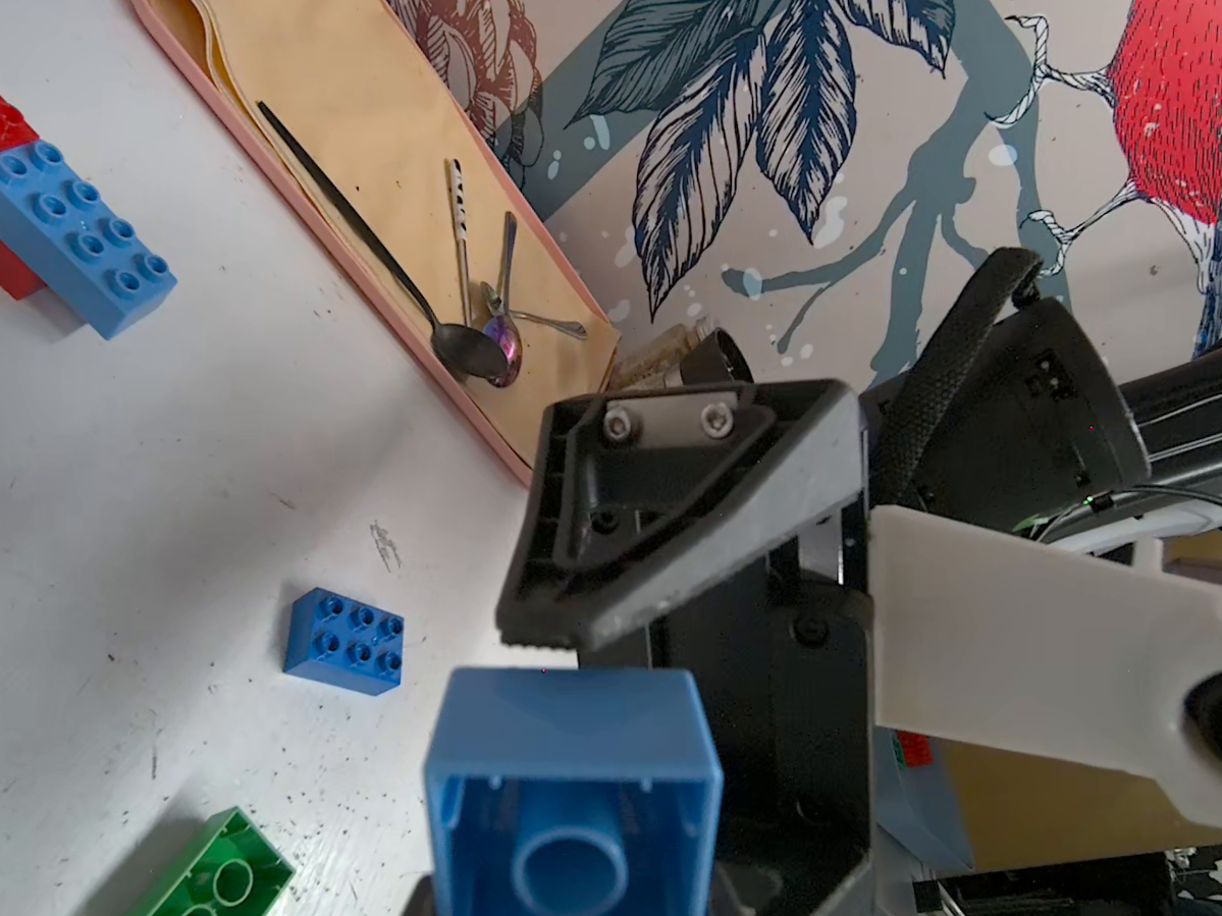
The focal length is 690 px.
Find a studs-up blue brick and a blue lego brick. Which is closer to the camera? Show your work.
Studs-up blue brick: pixel (29, 199), depth ≈ 24.8 cm
Blue lego brick: pixel (348, 640), depth ≈ 30.1 cm
Depths: 24.8 < 30.1
Answer: studs-up blue brick
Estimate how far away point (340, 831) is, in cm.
28.7
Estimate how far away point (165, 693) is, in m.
0.256
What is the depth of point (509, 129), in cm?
64.0
